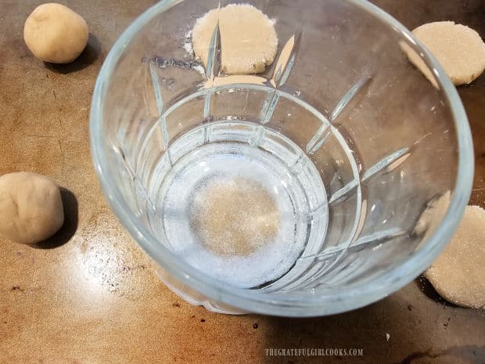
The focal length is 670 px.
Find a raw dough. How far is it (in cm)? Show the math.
Position in the image: (238, 38)
Endpoints: (194, 27), (275, 48)
Size in pixels = √((275 − 194)² + (48 − 27)²) = 84 px
Real size ≈ 4.9 cm
Depth = focal length × real size ÷ size in pixels = 670 × 4.9 ÷ 84 = 39.1 cm
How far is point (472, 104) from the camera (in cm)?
48.2
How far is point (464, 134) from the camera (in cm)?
31.8
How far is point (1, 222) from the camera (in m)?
0.400
